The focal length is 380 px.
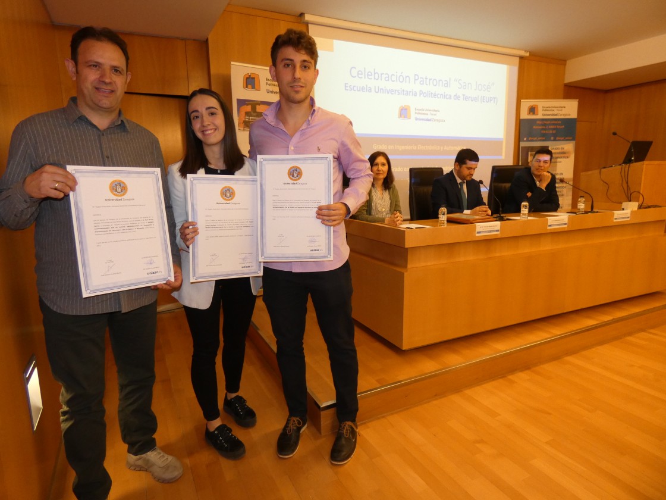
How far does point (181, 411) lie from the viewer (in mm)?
2084

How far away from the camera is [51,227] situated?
116cm

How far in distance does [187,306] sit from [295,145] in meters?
0.75

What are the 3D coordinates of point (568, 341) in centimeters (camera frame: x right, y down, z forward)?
(163, 64, 265)

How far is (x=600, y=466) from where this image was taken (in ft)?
5.43

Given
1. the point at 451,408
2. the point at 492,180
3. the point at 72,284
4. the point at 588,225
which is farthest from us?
the point at 492,180

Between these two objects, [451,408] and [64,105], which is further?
[64,105]

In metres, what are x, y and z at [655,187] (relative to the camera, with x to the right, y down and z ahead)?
(3.39, -0.65, 4.02)

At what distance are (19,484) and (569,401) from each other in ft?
8.12

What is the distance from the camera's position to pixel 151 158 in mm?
1371

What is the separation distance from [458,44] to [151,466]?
544 centimetres

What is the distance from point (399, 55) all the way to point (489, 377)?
12.9 feet

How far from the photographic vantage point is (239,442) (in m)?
1.72

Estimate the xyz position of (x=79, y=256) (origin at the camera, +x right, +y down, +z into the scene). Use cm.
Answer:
(-73, 2, 110)

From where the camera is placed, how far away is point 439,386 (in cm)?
218

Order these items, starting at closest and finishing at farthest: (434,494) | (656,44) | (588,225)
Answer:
(434,494) → (588,225) → (656,44)

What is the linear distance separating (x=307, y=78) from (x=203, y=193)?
1.88ft

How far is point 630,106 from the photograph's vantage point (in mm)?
6199

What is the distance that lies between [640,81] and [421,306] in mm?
6370

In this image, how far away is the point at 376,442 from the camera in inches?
71.7

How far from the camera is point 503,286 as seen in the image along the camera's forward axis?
256 cm

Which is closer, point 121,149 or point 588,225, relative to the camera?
point 121,149
